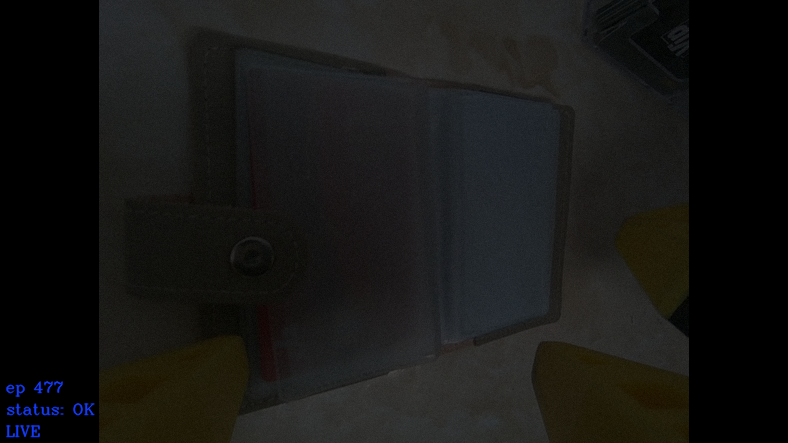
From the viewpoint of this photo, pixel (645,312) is 24.0 cm away.
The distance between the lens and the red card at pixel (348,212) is 11.2 cm.
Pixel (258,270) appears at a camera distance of 8.4 cm.
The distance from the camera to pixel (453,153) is 13.4 cm.
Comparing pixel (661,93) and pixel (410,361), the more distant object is pixel (661,93).
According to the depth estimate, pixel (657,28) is 18.1 cm from the camera.
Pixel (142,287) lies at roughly 7.9 cm from the camera.
